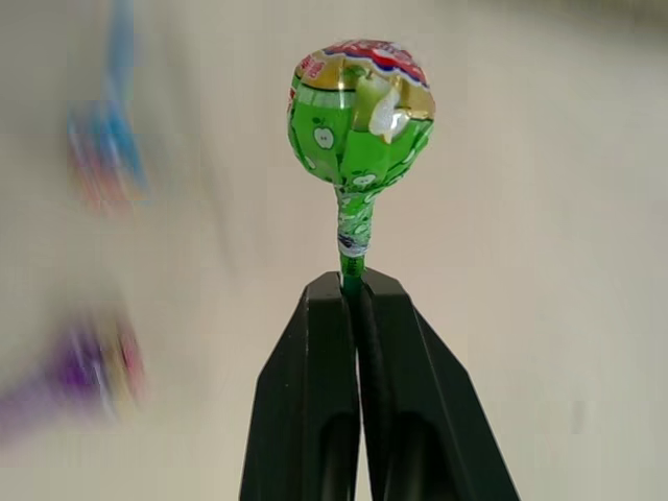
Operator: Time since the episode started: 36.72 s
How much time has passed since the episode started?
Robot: 36.72 s
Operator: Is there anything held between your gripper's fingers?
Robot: Yes, there is.
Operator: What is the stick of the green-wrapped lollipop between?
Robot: Your dark gripper fingers
Operator: Which is nearer in depth, the green lollipop seen at 360,103 or pixel 66,383?
Robot: The green lollipop seen at 360,103
Operator: Depth ordering question: pixel 344,289 in front of pixel 339,353 relative to the camera? Answer yes or no.
Robot: No
Operator: How far off is the green lollipop seen at 360,103 from pixel 339,353? Use cm.
Robot: 4.4 cm
Operator: Work out how far pixel 397,360 is from the camera's viewpoint. Use cm.
Robot: 6.5 cm
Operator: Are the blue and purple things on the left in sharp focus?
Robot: No, they are badly blurred.
